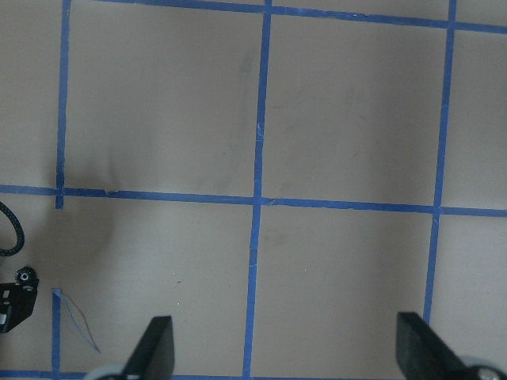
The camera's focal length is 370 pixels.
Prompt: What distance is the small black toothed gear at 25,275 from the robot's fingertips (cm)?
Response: 42.0

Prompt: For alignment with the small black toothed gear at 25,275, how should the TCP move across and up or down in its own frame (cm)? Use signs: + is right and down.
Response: [-29.7, 8.0]

